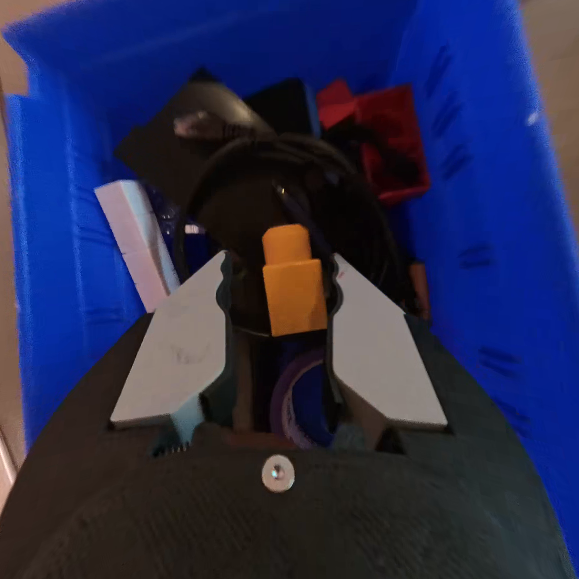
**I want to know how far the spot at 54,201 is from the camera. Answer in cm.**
13.8 cm

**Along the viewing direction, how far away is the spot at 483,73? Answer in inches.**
4.2 in

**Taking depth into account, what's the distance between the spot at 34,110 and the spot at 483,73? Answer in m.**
0.205 m

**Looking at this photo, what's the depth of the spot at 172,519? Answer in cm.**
4.5 cm

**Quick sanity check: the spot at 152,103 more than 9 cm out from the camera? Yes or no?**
yes

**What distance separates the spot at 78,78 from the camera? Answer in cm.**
15.0 cm

